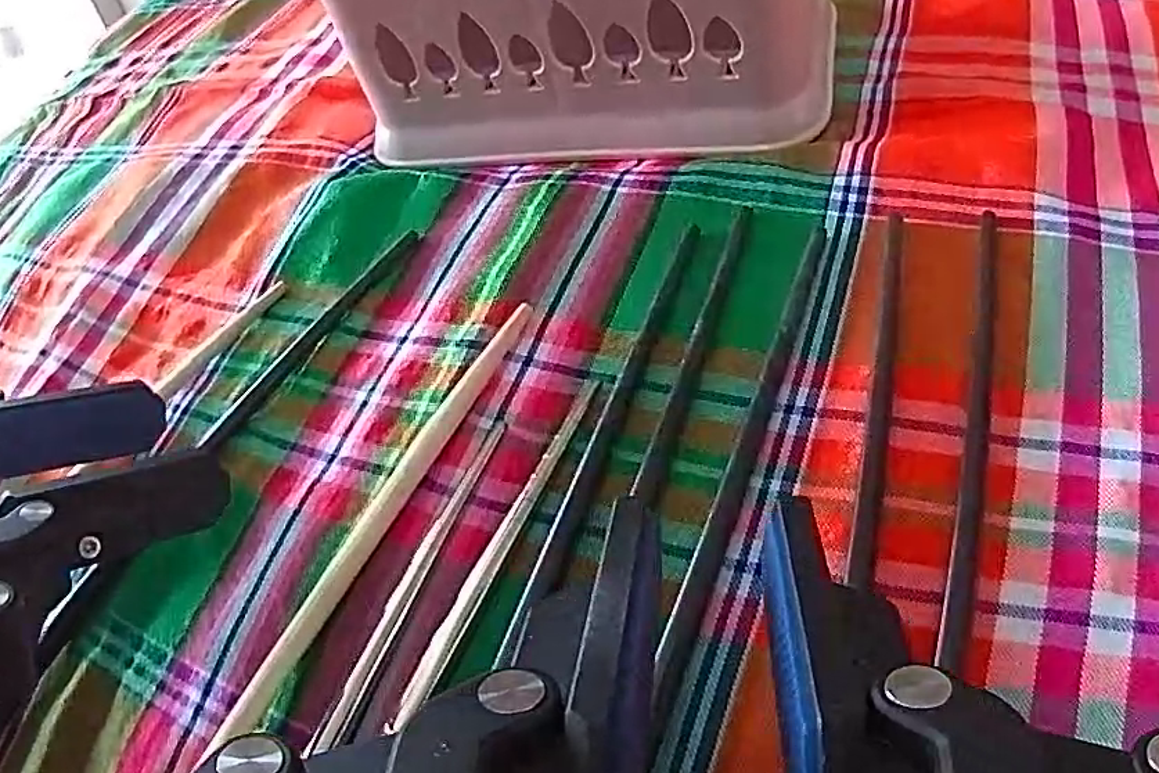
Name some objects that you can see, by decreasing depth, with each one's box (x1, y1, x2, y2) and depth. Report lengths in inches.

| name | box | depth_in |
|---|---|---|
| light wooden chopstick | [208, 305, 533, 751] | 6.8 |
| black chopstick | [630, 209, 752, 510] | 6.5 |
| black chopstick | [494, 226, 699, 669] | 6.1 |
| light wooden chopstick | [386, 384, 602, 731] | 6.1 |
| light wooden chopstick | [307, 424, 504, 755] | 5.6 |

